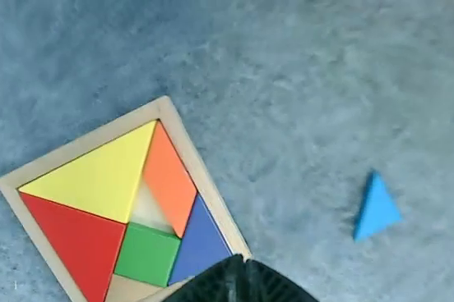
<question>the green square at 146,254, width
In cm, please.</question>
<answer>~3.4 centimetres</answer>
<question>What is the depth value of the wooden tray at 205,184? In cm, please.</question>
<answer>~23.6 centimetres</answer>
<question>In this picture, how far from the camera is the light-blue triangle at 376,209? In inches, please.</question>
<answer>~9.6 inches</answer>
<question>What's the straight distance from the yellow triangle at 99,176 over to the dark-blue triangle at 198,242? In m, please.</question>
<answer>~0.074 metres</answer>
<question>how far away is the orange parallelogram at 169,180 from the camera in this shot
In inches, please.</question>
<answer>~9.2 inches</answer>
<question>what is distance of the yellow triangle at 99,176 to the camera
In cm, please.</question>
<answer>~23.1 centimetres</answer>
